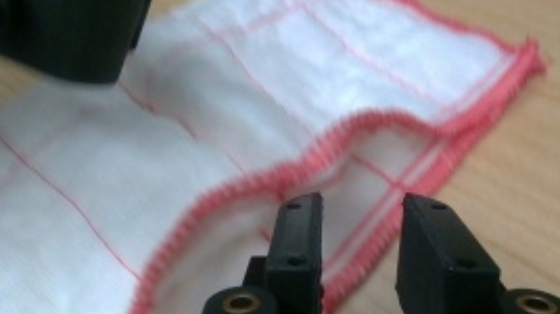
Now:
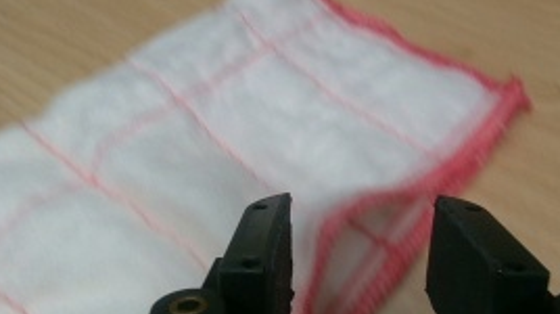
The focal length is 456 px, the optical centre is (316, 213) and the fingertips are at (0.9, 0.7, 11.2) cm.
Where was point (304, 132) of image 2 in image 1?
[330, 84]
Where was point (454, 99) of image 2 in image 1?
[472, 61]
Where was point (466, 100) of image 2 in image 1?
[483, 61]
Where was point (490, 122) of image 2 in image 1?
[505, 81]
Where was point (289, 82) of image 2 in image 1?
[318, 39]
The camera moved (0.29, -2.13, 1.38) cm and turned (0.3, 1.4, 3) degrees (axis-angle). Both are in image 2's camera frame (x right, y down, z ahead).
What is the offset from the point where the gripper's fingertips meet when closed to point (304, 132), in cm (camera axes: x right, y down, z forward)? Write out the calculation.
Match in image 1: (330, 84)
Lens distortion: small
Without the rotation = (330, 84) rotated by (-0.3, -1.4, -3) degrees = (312, 86)
Shift in y = 86 − 132 = -46 px
Pixels from centre = 86 − 213 = -127 px
Depth = (focal length × move down − pixels from centre × move ahead) / shift = (456 × (-2.13) − (-127) × 1.38) / (-46) = (-971.28 − (-175.26)) / (-46) = -796.02 / (-46) = 17.3 cm
Right of the camera = (x − centre x) × depth / focal length = (304 − 316) × 17.3 / 456 = -0.5 cm
Down from the camera = (y − centre y) × depth / focal length = (132 − 213) × 17.3 / 456 = -3.1 cm
Offset = (right, down, depth) − fingertips = (-0.5, -3.1, 17.3) − (0.9, 0.7, 11.2) = (-1.4, -3.8, 6.1) cm
Would closing now pinch that exact spot? no
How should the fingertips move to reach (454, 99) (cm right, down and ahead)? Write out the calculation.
Match in image 1: (472, 61)
Lens distortion: small
Without the rotation = (472, 61) rotated by (-0.3, -1.4, -3) degrees = (451, 57)
Shift in y = 57 − 99 = -42 px
Pixels from centre = 57 − 213 = -156 px
Depth = (focal length × move down − pixels from centre × move ahead) / shift = (456 × (-2.13) − (-156) × 1.38) / (-42) = (-971.28 − (-215.28)) / (-42) = -756 / (-42) = 18.0 cm
Right of the camera = (x − centre x) × depth / focal length = (454 − 316) × 18.0 / 456 = 5.4 cm
Down from the camera = (y − centre y) × depth / focal length = (99 − 213) × 18.0 / 456 = -4.5 cm
Offset = (right, down, depth) − fingertips = (5.4, -4.5, 18.0) − (0.9, 0.7, 11.2) = (4.5, -5.2, 6.8) cm
Would closing now pinch that exact spot? no
